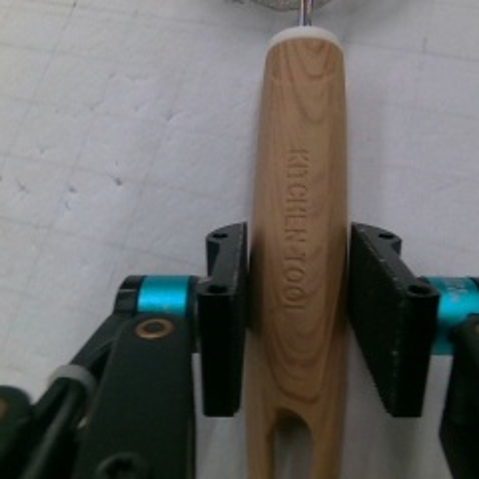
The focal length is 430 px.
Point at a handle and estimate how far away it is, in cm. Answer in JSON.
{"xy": [296, 338], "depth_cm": 8.6}
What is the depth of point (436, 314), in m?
0.069
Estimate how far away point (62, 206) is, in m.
0.130
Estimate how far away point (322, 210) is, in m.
0.092
